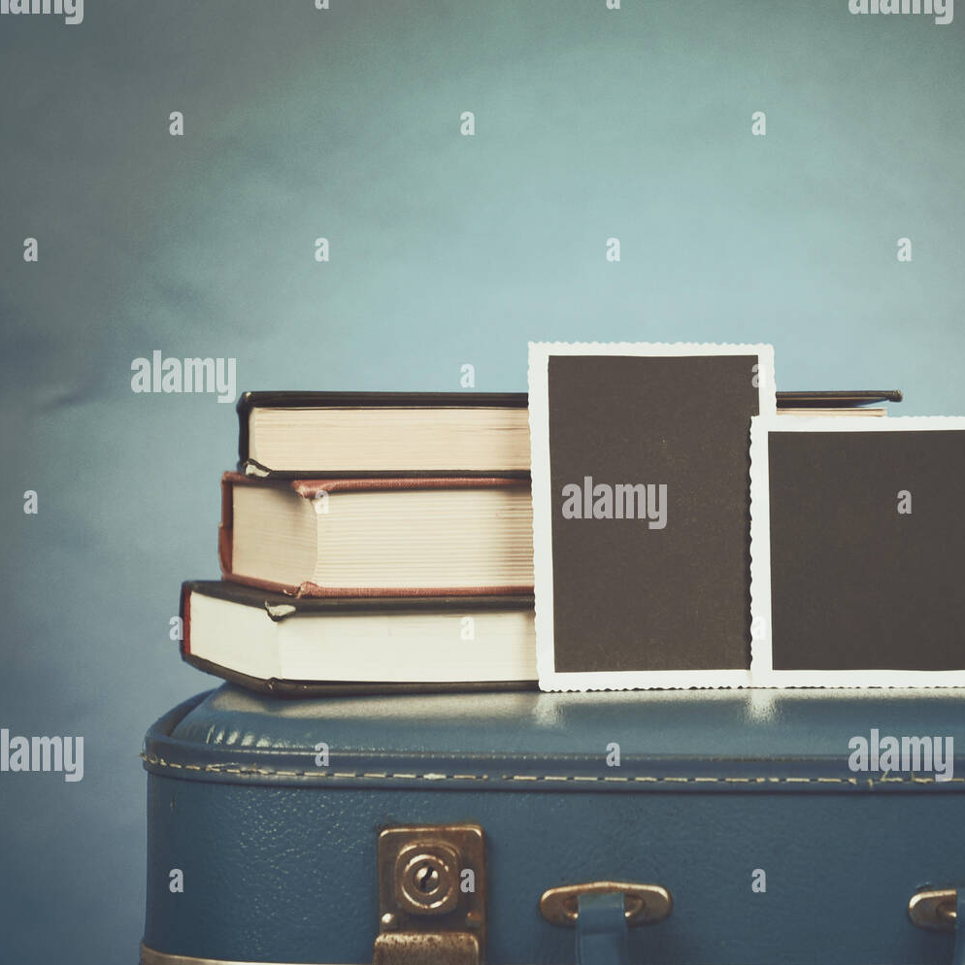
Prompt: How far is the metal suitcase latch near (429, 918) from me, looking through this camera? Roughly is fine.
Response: It's roughly 59 centimetres from the lens.

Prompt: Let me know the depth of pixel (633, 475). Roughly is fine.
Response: 65 centimetres, roughly.

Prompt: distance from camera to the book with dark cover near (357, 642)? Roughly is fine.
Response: It's roughly 62 centimetres from the lens.

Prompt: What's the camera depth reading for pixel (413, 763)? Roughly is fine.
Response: Looks like 59 centimetres.

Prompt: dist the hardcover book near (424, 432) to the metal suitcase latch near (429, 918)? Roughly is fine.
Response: Best guess: 15 centimetres.

